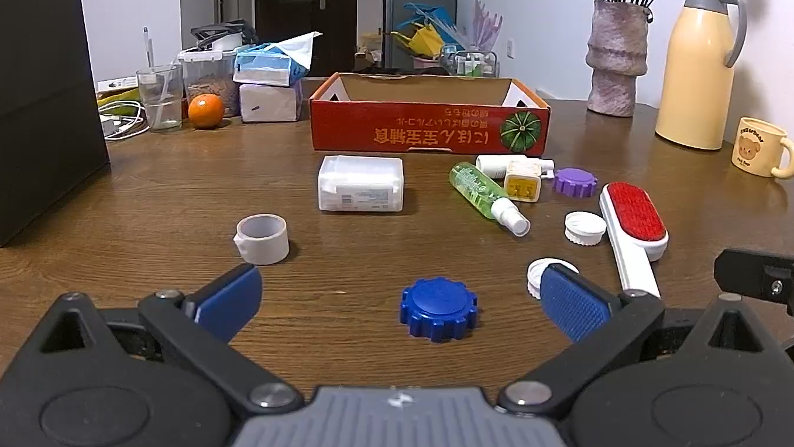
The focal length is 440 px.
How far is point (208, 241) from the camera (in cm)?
37.2
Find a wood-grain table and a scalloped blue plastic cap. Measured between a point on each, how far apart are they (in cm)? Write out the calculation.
Wood-grain table: at (111, 237), depth: about 36.0 cm
Scalloped blue plastic cap: at (437, 309), depth: about 27.4 cm
Offset across the image: about 31.2 cm
Depth offset = 36.0 - 27.4 = 8.6 cm
Distance = sqrt(offset across the image^2 + depth offset^2) = sqrt(31.2^2 + 8.6^2) = 32.4 cm
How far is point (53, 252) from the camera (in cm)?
32.1
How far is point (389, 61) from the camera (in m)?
3.39
